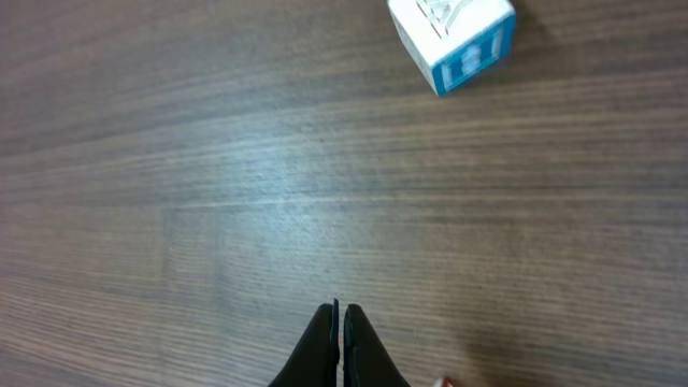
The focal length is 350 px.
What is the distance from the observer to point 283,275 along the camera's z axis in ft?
0.52

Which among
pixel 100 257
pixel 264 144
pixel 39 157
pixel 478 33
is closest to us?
pixel 478 33

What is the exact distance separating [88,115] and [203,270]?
12.9cm

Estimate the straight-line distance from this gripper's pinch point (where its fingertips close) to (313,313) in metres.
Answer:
0.06

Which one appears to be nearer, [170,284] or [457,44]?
[457,44]

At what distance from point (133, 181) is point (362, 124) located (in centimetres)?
13.7

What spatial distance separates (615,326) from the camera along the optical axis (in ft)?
0.37

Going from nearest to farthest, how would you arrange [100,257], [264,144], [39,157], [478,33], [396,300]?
1. [478,33]
2. [396,300]
3. [264,144]
4. [100,257]
5. [39,157]

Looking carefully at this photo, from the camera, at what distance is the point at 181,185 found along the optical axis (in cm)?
18.4

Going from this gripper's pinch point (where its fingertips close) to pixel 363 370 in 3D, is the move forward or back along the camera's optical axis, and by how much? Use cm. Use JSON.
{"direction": "back", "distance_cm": 3.5}

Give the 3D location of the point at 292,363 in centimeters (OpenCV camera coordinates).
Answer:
(-0.8, 3.0, 6.2)

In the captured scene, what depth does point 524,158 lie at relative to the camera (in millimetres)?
127

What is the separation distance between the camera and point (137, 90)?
20.1 cm

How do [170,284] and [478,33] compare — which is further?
[170,284]

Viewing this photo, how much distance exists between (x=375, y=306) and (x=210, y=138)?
0.12m

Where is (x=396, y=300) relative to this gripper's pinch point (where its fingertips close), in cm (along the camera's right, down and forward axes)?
(2.2, 0.9, 4.5)

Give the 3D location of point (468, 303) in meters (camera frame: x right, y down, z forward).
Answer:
(0.048, 0.042, 0.131)

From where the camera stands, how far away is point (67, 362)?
204mm

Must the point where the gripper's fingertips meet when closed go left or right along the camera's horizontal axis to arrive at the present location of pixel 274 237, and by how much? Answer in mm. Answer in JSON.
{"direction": "left", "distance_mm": 31}

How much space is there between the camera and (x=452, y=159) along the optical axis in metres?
0.14

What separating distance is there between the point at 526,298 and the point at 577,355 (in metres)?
0.02

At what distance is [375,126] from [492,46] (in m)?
0.05

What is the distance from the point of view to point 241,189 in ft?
0.56

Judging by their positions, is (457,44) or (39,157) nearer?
(457,44)

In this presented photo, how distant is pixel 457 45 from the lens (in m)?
0.11

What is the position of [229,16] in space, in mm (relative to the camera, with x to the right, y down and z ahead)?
(-58, -91, 180)

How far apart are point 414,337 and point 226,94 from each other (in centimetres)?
14.4
